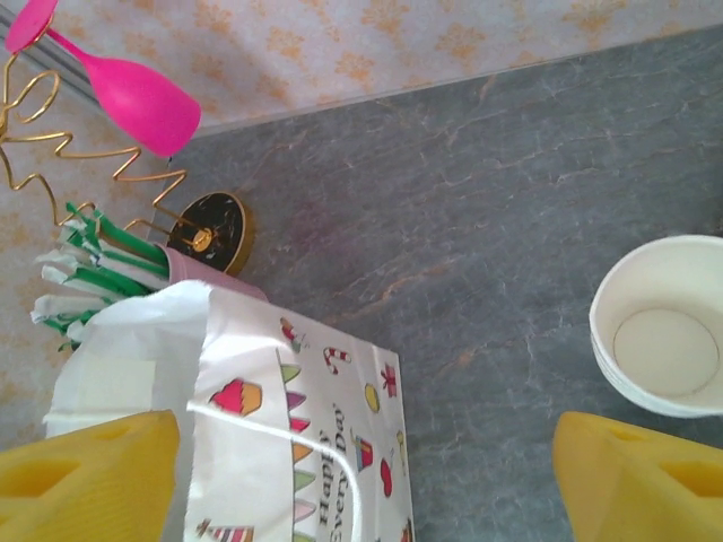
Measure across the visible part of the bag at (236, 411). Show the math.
Real span ~ 28.4 cm
Edges: (50, 411), (402, 411)
Apparent span = 402 - 50 = 352 px
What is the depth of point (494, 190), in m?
0.480
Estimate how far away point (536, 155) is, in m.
0.472
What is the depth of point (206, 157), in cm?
73.0
